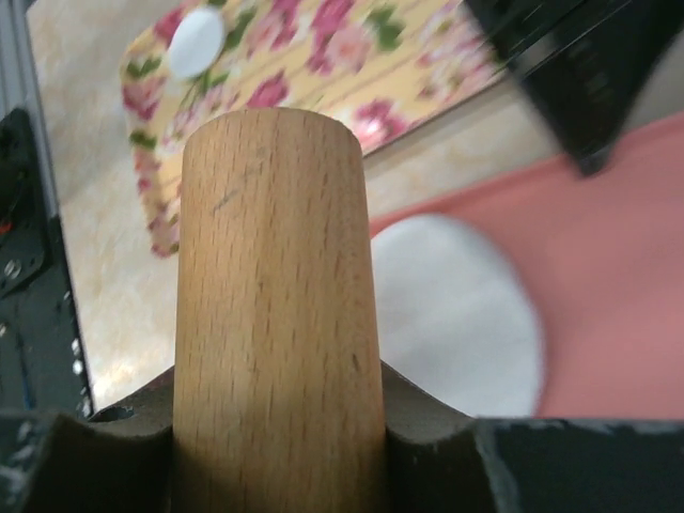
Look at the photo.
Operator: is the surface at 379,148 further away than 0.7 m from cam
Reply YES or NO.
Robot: NO
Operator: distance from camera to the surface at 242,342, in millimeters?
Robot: 66 mm
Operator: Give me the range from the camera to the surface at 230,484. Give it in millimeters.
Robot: 62 mm
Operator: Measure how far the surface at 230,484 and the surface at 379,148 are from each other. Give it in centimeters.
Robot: 24.1 cm
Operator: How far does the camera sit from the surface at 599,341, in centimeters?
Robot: 21.6 cm
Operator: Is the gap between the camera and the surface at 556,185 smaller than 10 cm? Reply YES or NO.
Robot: NO
